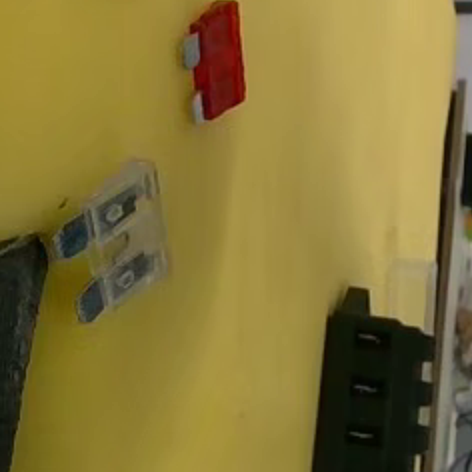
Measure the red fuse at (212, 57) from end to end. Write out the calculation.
Physical size ~ 1.8 cm
Edge pixels: (208, 9), (217, 115)
Size in the image = sqrt((217 - 208)**2 + (115 - 9)**2) = 106 px
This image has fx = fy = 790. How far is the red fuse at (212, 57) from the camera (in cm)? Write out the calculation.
Depth = focal length * physical size / size in the image = 790 * 1.8 / 106 = 13.4 cm
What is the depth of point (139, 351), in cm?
12.1
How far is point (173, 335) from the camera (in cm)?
13.4
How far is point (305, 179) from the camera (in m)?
0.215
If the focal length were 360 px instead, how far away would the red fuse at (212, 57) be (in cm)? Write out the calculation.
Depth = focal length * physical size / size in the image = 360 * 1.8 / 106 = 6.1 cm
